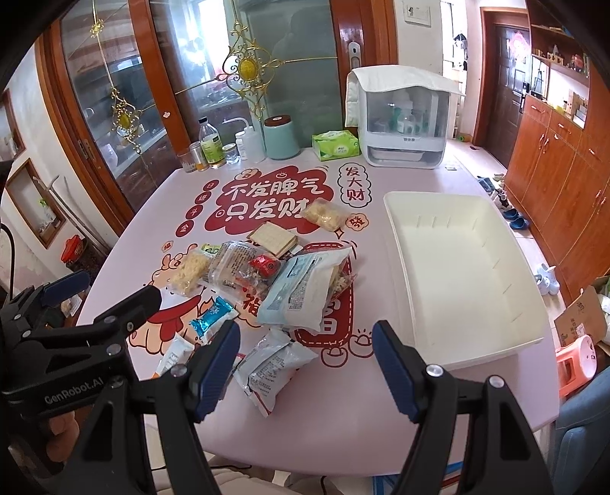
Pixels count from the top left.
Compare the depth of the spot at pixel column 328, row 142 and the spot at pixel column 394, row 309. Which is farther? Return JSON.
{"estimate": "spot at pixel column 328, row 142"}
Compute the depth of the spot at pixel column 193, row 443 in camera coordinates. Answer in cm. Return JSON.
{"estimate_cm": 4.5}
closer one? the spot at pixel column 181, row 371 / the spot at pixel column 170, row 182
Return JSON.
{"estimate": "spot at pixel column 181, row 371"}
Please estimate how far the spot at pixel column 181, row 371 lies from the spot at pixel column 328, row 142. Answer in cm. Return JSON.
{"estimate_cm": 66.6}
